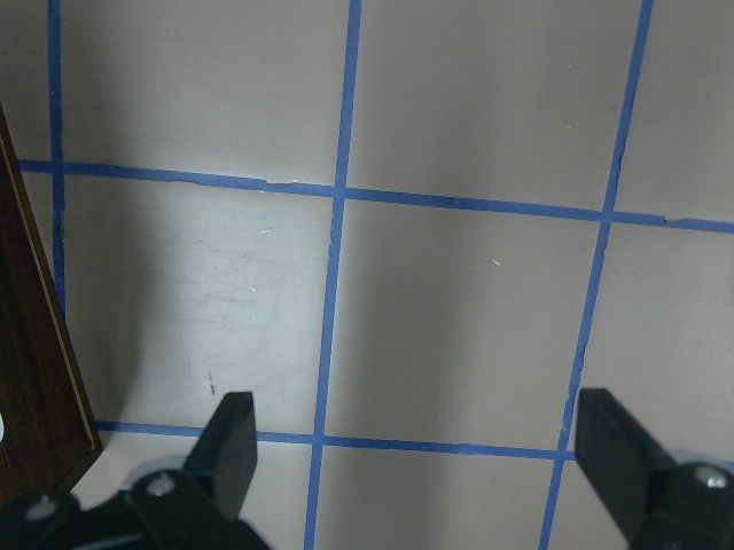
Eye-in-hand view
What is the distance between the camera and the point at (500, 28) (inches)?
17.2

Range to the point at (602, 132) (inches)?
18.0

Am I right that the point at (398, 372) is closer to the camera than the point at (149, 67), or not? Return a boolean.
False

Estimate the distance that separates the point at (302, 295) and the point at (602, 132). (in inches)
11.6

